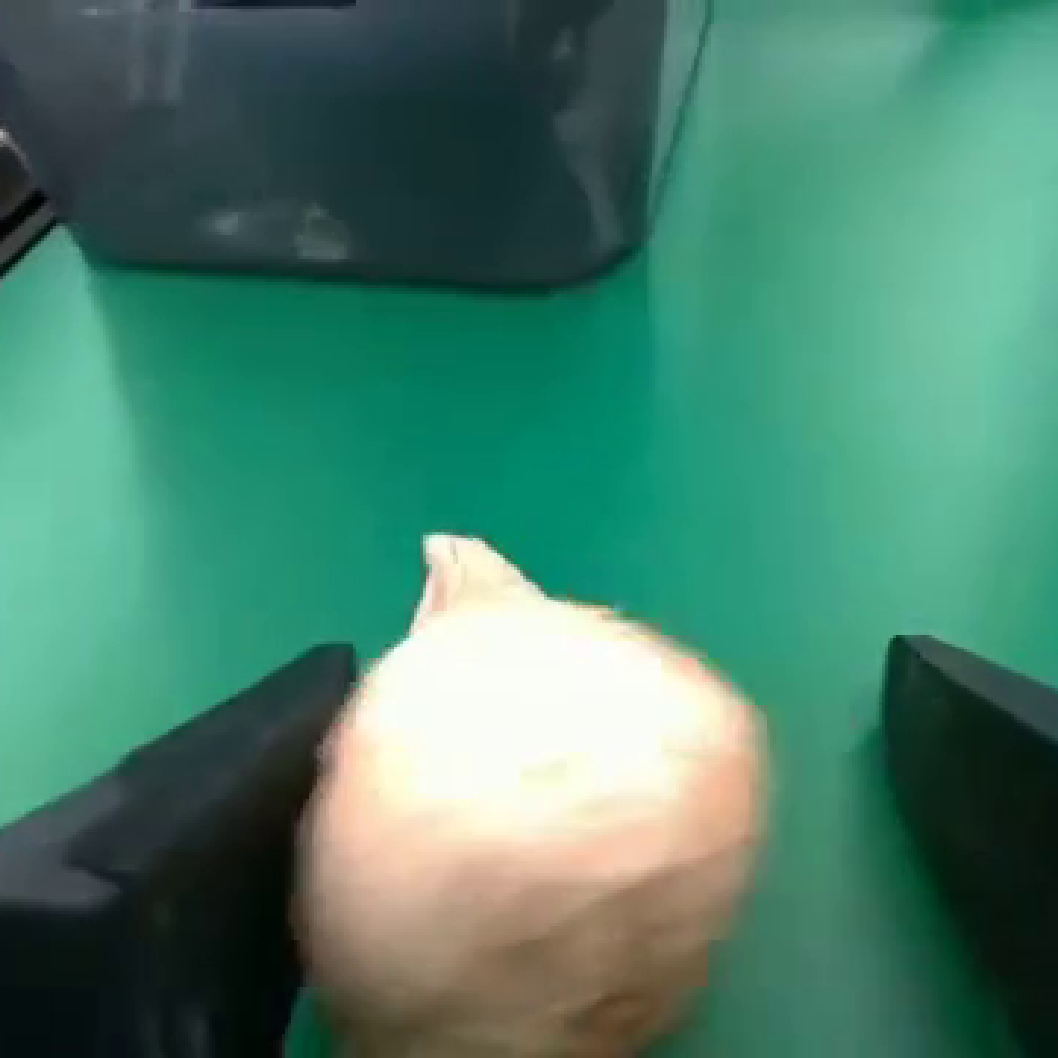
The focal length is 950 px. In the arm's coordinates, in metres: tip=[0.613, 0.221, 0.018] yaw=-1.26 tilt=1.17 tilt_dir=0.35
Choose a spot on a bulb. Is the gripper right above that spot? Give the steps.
Bulb: at (521, 794)
Spot straight below the gripper: (606, 753)
Offset right in the image ≈ -0.007 m
Offset up in the image ≈ -0.026 m
Image right, in the arm's axes = (cos(yaw), sin(yaw)) = (cos(-1.26), sin(-1.26)) = (0.306, -0.952)
Image up, in the arm's axes = (-sin(yaw), cos(yaw)) = (0.952, 0.306)
Move = offset right × image right + offset up × image up = -0.007 × (0.306, -0.952) + (-0.026) × (0.952, 0.306) = (-0.027, -0.001) m
New position = tip + move = (0.613, 0.221) + (-0.027, -0.001) = (0.586, 0.220) m
Distance to move = √((-0.027)² + (-0.001)²) = 0.027 m
Lined up (within 0.02 m)? 0.027 ≥ 0.02, so no
